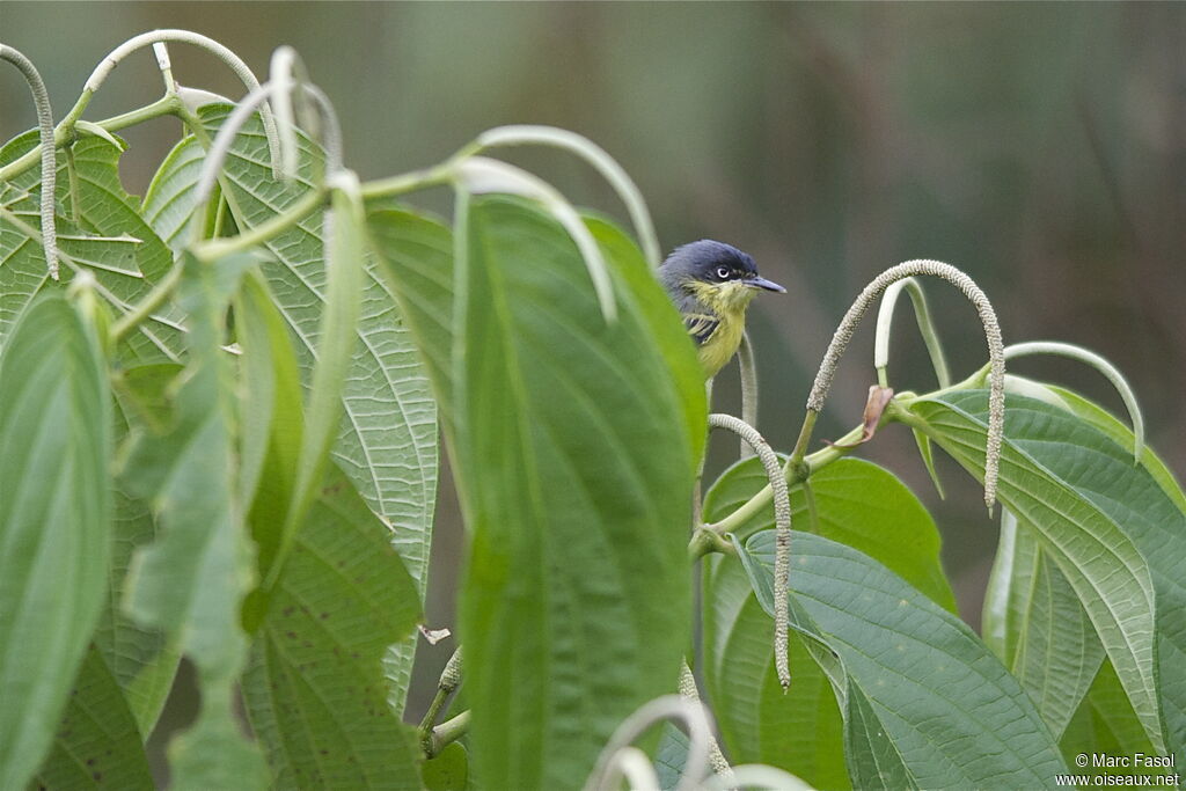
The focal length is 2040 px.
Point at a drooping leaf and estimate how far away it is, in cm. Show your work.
Position in the image: (375, 361)
Opposite edges: (213, 105), (399, 708)
Apparent size = sqrt((399 - 213)^2 + (708 - 105)^2) = 631 px
Actual size: about 14.5 cm
Depth = focal length * actual size / apparent size = 2040 * 14.5 / 631 = 46.9 cm
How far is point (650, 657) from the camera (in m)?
0.41
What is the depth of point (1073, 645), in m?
0.50
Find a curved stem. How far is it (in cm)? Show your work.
Position in the image: (780, 534)
Opposite edges: (753, 427), (789, 686)
Apparent size = sqrt((789 - 753)^2 + (686 - 427)^2) = 261 px
Actual size: about 5.9 cm
Depth = focal length * actual size / apparent size = 2040 * 5.9 / 261 = 46.1 cm
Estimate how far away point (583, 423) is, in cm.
40.6
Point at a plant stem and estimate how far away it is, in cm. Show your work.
Position in the image: (791, 480)
Opposite edges: (712, 532), (862, 426)
Apparent size = sqrt((862 - 712)^2 + (532 - 426)^2) = 184 px
Actual size: about 4.4 cm
Depth = focal length * actual size / apparent size = 2040 * 4.4 / 184 = 48.8 cm
